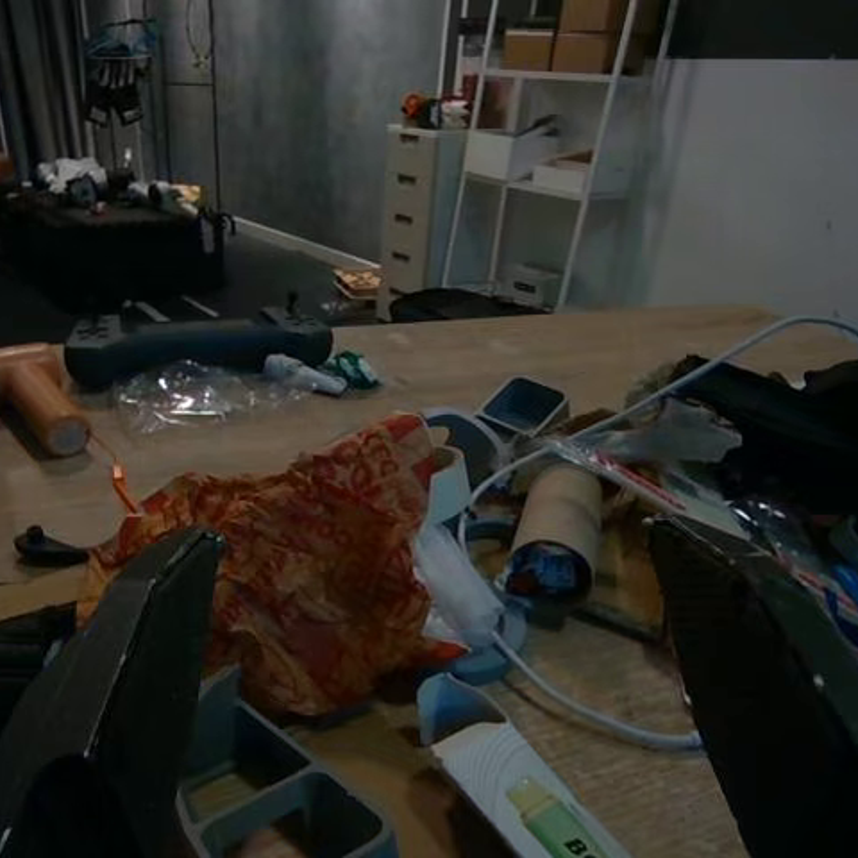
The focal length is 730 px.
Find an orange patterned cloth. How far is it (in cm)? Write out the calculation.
Pixel: (322, 603)
Edge pixels: (240, 478), (306, 714)
Span in pixels = sqrt((306 - 240)^2 + (714 - 478)^2) = 245 px
Actual span ≈ 10.1 cm
Depth = focal length * actual span / span in pixels = 730 * 10.1 / 245 = 30.1 cm
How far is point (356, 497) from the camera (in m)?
0.281
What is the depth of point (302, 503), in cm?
28.4
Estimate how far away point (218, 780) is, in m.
0.252
